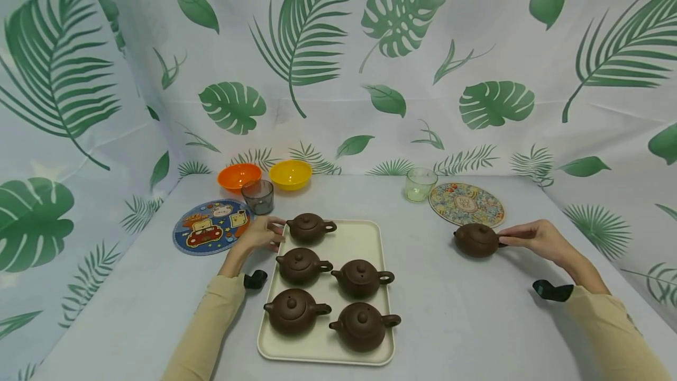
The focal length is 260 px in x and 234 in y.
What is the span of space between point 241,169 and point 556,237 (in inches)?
27.42

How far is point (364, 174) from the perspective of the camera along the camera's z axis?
0.75m

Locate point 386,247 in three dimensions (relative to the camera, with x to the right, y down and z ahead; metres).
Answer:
(0.123, 0.134, 0.539)

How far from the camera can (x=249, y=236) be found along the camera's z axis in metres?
0.47

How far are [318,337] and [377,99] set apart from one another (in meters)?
0.51

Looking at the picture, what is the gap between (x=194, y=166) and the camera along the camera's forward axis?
2.439 feet

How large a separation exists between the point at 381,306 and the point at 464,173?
0.50 metres

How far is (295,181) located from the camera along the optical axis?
0.70 m

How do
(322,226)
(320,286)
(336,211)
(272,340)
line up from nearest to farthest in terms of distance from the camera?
1. (272,340)
2. (320,286)
3. (322,226)
4. (336,211)

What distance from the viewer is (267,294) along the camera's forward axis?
1.522ft

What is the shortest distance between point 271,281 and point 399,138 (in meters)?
0.47

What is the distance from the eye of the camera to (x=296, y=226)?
0.54 metres

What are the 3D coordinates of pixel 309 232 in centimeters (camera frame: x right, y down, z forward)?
(-3.9, 9.7, 54.0)

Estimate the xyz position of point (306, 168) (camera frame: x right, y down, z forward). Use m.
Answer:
(-0.058, -0.065, 0.687)

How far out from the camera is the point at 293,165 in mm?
696

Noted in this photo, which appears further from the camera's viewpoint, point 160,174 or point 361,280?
point 160,174

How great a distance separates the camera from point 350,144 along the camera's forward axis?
0.66 metres

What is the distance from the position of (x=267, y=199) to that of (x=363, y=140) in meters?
0.29

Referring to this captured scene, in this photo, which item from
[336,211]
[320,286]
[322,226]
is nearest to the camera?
[320,286]

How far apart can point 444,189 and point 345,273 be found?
1.346 ft

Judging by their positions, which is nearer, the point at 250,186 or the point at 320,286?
the point at 320,286

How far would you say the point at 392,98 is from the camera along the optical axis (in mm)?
548
